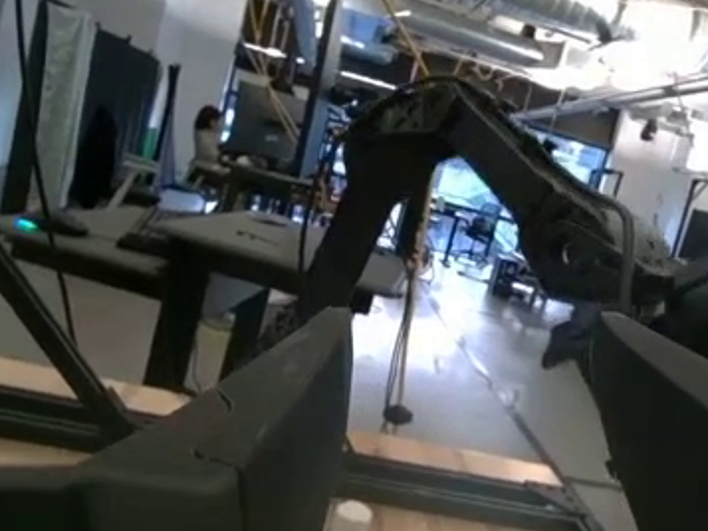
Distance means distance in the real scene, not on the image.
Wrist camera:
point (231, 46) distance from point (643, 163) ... 3.60 meters
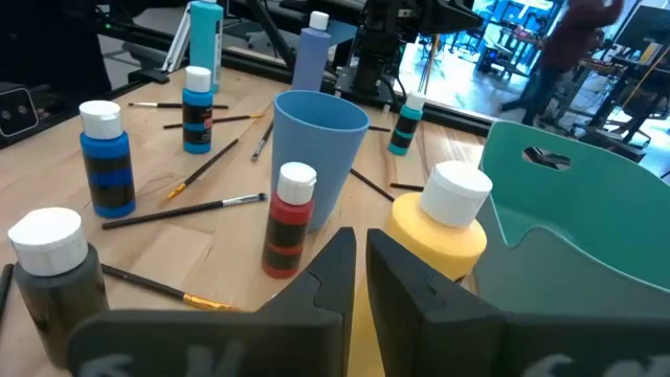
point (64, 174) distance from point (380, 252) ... 0.37 meters
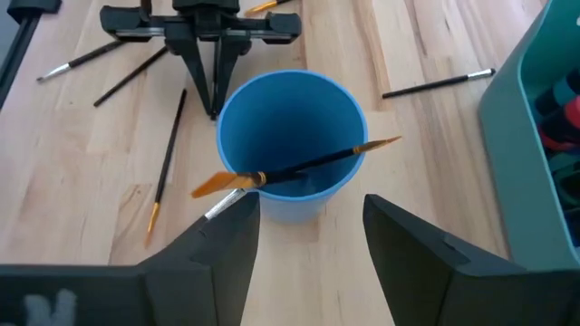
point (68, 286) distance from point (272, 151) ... 0.21 meters
